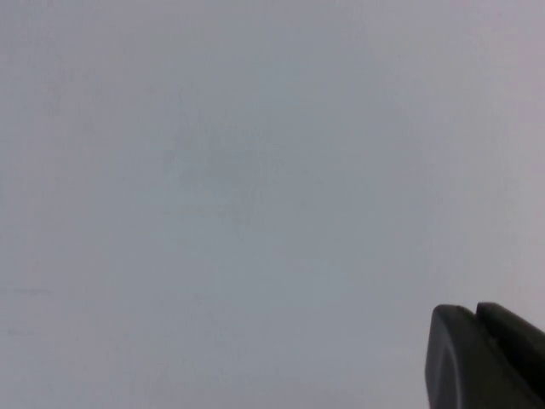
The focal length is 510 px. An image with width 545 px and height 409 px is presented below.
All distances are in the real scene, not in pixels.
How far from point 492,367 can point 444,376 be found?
0.019 m

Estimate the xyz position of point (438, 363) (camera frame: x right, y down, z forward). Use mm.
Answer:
(35, 31, 106)

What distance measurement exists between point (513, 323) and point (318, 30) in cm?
22.1

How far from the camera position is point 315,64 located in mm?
284

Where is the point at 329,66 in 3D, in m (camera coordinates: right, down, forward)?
(0.033, -0.080, 0.285)

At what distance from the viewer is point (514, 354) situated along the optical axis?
3.55 inches

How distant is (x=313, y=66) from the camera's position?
0.284 metres

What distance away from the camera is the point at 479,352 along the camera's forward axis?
0.088 meters

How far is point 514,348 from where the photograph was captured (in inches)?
3.59

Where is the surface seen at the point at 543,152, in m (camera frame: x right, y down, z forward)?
(0.155, -0.033, 0.293)

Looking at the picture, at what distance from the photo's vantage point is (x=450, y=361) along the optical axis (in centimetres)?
9.5

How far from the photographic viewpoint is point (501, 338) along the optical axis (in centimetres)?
9.4

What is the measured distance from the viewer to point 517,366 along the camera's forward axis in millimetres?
88

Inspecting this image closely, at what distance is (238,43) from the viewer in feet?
0.927
